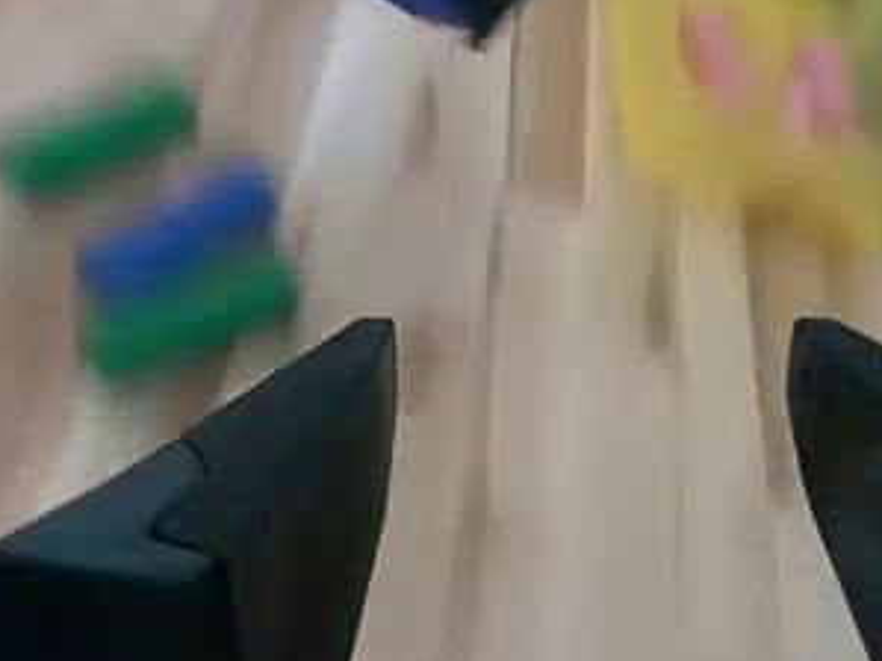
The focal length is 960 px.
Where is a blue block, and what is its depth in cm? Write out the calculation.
Location: (219, 216)
Endpoints: (86, 282), (272, 186)
Size in pixels = √((272 - 86)² + (282 - 186)²) = 209 px
True size ≈ 7.5 cm
Depth = focal length · true size / size in pixels = 960 · 7.5 / 209 = 34.4 cm
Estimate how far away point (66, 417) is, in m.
0.30
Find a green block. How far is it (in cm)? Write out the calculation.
Location: (60, 146)
Endpoints: (1, 170), (194, 106)
Size in pixels = √((194 - 1)² + (170 - 106)²) = 203 px
True size ≈ 7.3 cm
Depth = focal length · true size / size in pixels = 960 · 7.3 / 203 = 34.5 cm
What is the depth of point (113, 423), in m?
0.31
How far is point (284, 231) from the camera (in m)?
0.38
